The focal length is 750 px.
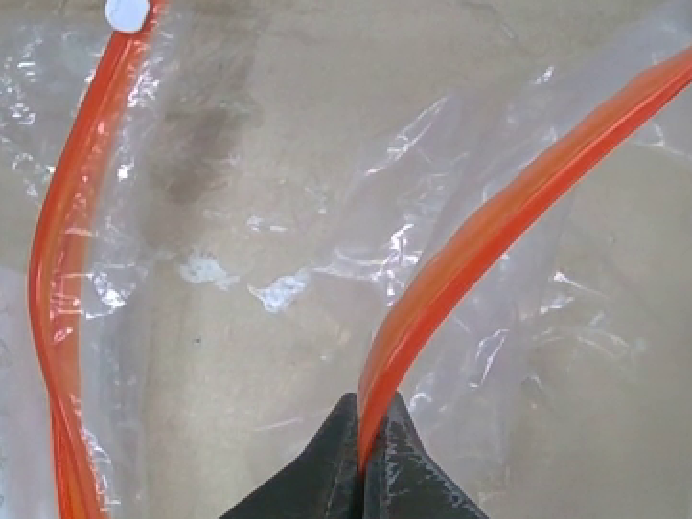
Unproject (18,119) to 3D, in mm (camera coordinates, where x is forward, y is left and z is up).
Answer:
(340, 142, 61)

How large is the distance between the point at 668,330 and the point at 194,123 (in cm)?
22.8

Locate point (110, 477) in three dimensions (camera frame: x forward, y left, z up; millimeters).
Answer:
(303, 94, -87)

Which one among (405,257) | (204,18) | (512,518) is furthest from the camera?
(204,18)

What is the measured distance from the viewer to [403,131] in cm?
33.8

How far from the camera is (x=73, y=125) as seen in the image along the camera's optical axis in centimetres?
32.4

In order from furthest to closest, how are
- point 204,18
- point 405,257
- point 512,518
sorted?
point 204,18 > point 405,257 > point 512,518

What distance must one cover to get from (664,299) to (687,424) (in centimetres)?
5.5

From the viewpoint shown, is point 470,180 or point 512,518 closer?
point 512,518

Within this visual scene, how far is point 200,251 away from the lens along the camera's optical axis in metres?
0.33

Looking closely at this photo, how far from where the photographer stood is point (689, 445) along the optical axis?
30.4 centimetres

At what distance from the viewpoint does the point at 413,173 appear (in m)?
0.33

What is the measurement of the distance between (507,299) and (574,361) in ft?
0.13

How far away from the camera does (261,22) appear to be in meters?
0.35

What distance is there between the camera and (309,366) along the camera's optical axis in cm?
31.5

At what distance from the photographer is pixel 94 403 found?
31.0 cm

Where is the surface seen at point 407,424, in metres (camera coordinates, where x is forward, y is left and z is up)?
(0.127, -0.011, -0.028)

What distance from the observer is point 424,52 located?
0.35m

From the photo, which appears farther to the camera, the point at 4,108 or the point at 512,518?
the point at 4,108

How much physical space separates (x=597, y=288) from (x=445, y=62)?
0.408ft

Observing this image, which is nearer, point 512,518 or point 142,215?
point 512,518

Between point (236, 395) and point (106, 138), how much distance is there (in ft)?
0.41

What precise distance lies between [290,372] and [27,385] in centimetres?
10.3
